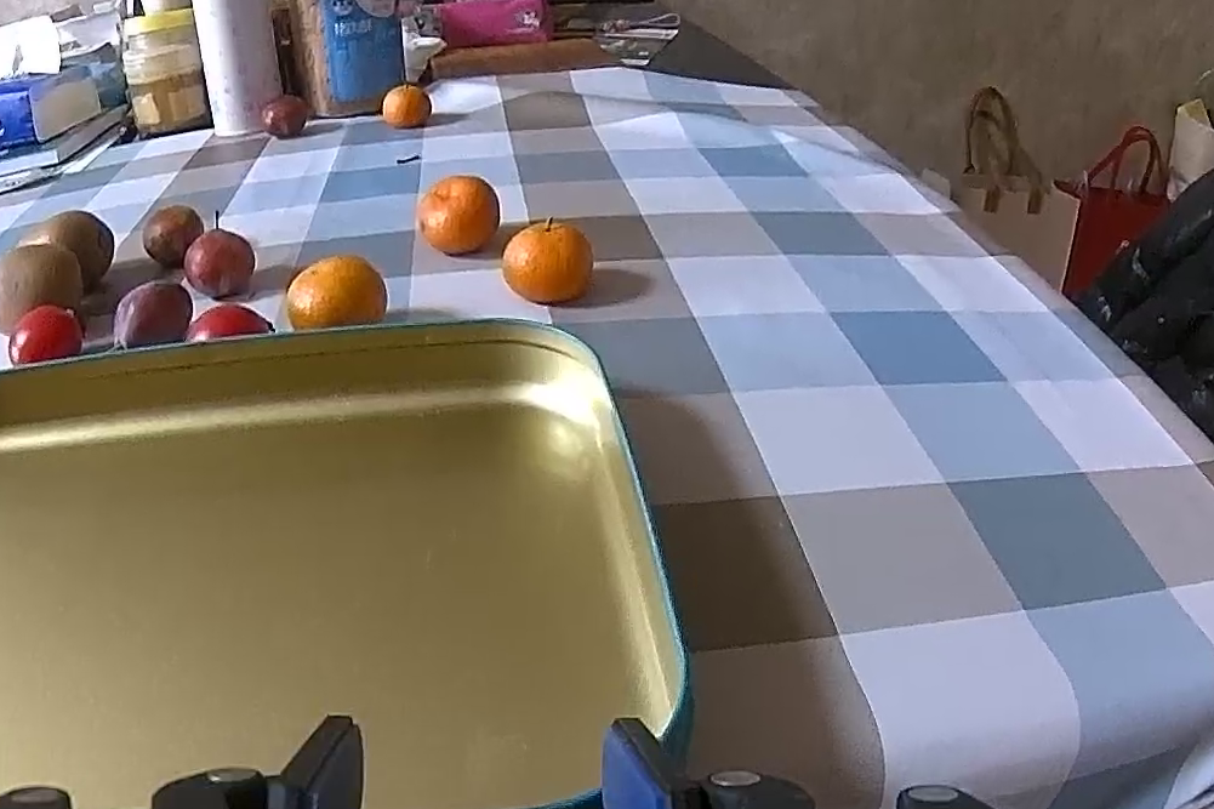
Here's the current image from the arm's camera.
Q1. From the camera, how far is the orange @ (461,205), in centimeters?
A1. About 43.7 centimeters.

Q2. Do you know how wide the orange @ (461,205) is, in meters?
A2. About 0.041 meters.

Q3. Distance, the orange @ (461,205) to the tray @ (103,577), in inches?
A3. About 10.3 inches.

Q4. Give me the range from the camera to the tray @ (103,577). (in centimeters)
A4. About 28.0 centimeters.

